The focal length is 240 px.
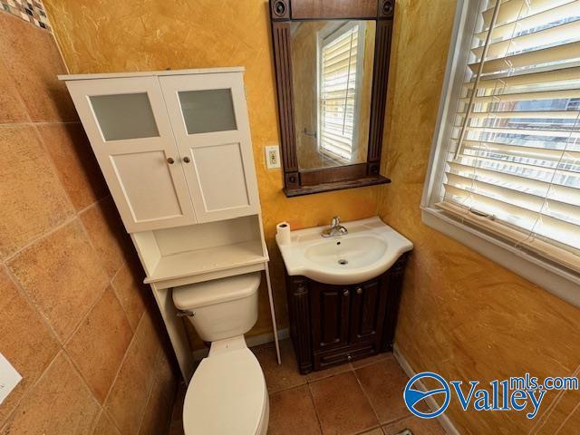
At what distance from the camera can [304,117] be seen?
120 cm

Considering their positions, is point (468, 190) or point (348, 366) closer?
point (468, 190)

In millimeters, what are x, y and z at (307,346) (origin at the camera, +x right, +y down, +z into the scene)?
(103, 751, 1373)

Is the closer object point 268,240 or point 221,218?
point 221,218

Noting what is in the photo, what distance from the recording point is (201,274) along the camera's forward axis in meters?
1.17

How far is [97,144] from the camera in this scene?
87 centimetres

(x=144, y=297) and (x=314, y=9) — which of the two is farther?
(x=144, y=297)

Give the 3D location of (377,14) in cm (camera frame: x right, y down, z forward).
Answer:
(41, -95, 110)

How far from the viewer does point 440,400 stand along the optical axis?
3.92ft

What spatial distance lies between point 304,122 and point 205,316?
44.3 inches

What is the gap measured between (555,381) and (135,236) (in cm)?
159

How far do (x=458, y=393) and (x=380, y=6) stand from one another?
1.82 meters

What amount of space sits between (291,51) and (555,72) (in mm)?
908

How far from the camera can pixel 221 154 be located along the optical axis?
986 mm

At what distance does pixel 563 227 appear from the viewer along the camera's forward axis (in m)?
0.66

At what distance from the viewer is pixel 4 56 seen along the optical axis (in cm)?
69

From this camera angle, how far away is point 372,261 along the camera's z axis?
129cm

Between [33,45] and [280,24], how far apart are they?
893 mm

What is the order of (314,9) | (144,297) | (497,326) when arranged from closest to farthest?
(497,326)
(314,9)
(144,297)

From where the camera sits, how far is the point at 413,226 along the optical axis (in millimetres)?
1210

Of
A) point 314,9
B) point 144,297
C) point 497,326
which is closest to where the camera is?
point 497,326

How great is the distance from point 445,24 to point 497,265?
0.90m

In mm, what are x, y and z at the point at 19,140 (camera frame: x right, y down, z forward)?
(-787, -225, 687)
